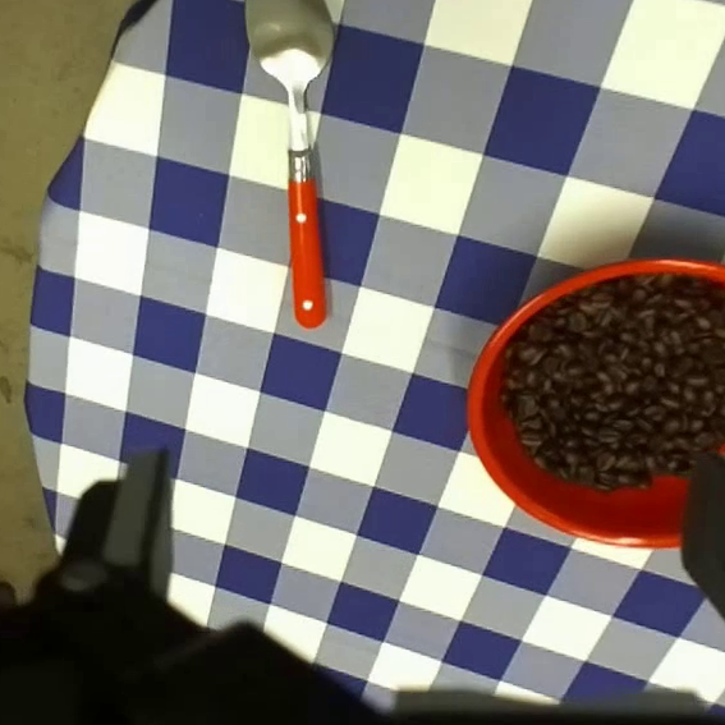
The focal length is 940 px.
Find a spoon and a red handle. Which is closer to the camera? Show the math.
Spoon: at (289, 21), depth ≈ 42.0 cm
Red handle: at (301, 189), depth ≈ 47.5 cm
Comparison: 42.0 < 47.5
Closer: spoon
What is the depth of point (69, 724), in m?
0.115
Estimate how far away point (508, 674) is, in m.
0.631
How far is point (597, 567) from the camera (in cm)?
56.2
